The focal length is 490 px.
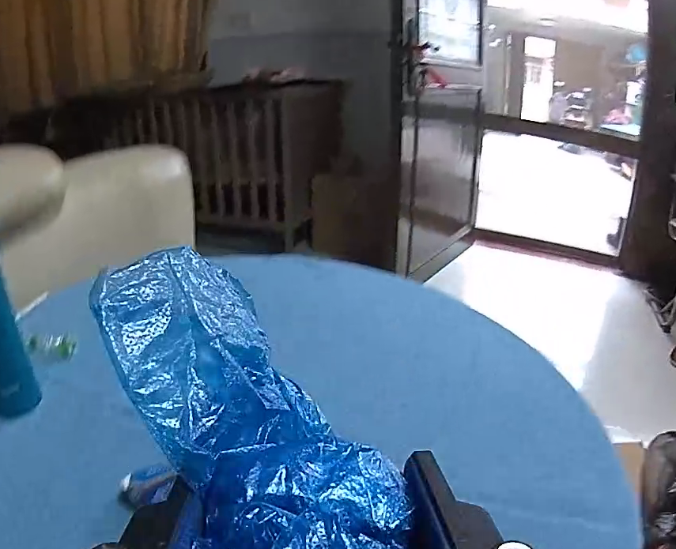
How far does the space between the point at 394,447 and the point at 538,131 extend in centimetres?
244.1

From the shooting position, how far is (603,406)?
55.14 inches

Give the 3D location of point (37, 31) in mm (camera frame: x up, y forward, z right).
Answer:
(2031, 2966, -2295)

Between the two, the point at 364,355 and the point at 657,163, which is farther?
the point at 657,163

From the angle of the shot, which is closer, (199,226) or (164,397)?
(164,397)

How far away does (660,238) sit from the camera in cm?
221.4

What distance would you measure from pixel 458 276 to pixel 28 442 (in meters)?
2.092

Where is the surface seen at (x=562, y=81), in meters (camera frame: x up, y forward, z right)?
(1.102, 2.352, 1.246)

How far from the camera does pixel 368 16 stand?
2330 mm

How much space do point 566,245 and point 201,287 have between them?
2.802m

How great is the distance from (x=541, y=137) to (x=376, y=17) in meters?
1.075

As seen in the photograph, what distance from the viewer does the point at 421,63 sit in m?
1.613

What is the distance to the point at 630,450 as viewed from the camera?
2.071 ft

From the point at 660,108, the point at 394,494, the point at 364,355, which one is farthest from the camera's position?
the point at 660,108

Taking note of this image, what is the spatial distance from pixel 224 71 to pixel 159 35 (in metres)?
0.550

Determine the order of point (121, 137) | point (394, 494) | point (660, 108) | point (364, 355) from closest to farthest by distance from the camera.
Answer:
point (394, 494) < point (364, 355) < point (660, 108) < point (121, 137)

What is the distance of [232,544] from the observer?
0.280 ft

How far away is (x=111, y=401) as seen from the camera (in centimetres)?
47.1

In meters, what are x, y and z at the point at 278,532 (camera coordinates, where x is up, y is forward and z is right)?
(-0.051, 0.085, -0.011)

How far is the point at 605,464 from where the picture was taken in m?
0.398

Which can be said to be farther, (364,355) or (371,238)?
(371,238)

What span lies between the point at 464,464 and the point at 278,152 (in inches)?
75.67

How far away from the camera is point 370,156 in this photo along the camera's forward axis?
2626 mm
